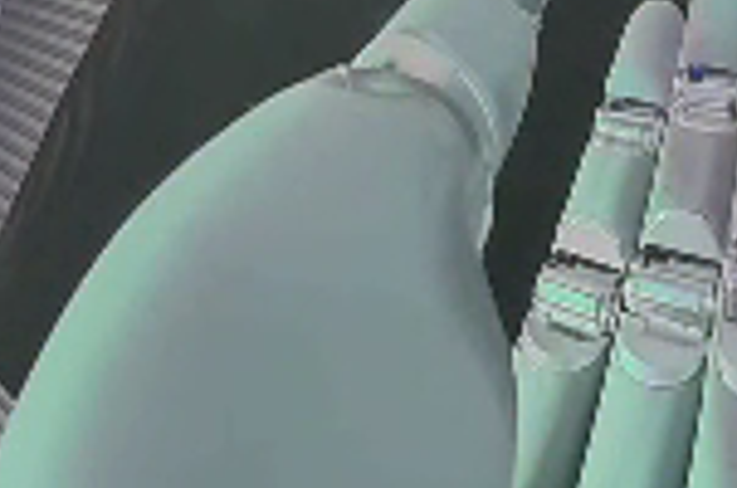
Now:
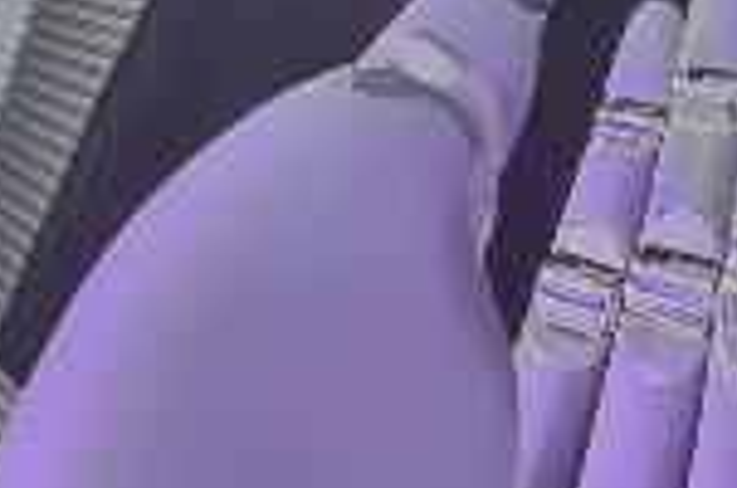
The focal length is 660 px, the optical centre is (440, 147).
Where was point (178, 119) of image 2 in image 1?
[148, 105]
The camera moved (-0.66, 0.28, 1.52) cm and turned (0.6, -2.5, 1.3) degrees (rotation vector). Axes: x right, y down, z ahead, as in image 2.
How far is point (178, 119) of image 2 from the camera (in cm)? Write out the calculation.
In image 1: (148, 105)
Lens distortion: too large to triangulate
Depth by eye ≈ 102.7 cm
